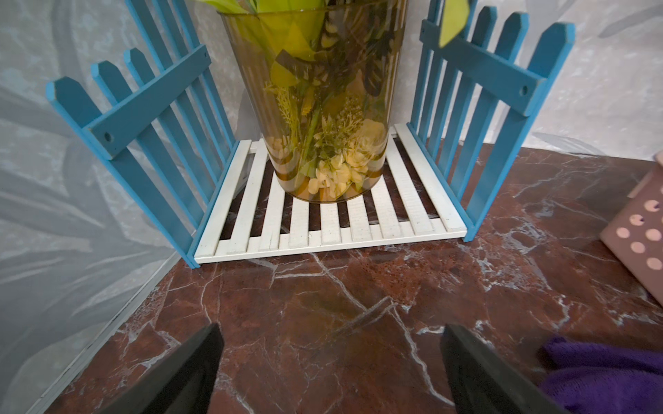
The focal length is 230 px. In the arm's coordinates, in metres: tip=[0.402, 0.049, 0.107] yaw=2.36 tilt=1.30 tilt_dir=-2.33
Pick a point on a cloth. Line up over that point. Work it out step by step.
Cloth: at (583, 381)
Spot straight below the gripper: (341, 394)
Offset right in the image: about 0.141 m
Offset up in the image: about -0.003 m
Image right, in the arm's axes = (cos(yaw), sin(yaw)) = (cos(2.36), sin(2.36)) = (-0.710, 0.704)
Image up, in the arm's axes = (-sin(yaw), cos(yaw)) = (-0.704, -0.710)
Move = offset right * image right + offset up * image up = 0.141 * (-0.710, 0.704) + (-0.003) * (-0.704, -0.710) = (-0.098, 0.101) m
New position = tip + move = (0.402, 0.049) + (-0.098, 0.101) = (0.304, 0.150) m
Length of the move = sqrt((-0.098)^2 + 0.101^2) = 0.141 m
Already lined up (within 0.02 m)? 0.141 >= 0.02, so no
